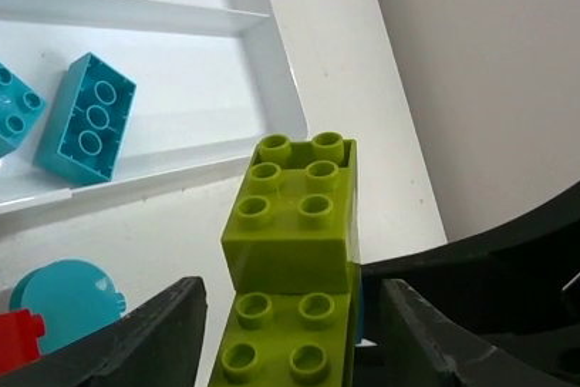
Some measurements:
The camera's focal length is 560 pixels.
Prompt: Panning which way, right or left, would be a mistake if you want the small teal block @ (x=88, y=114) centred in the shot?
Response: Right.

Prompt: Suppose the photo is turned upside down. Does the lime brick @ (x=287, y=242) end up nearer the top than the small teal block @ (x=88, y=114)?
Response: Yes.

Prompt: Hit the small teal block @ (x=88, y=114) from its right side, as seen in the image: would it move toward the picture's middle?
Response: No.

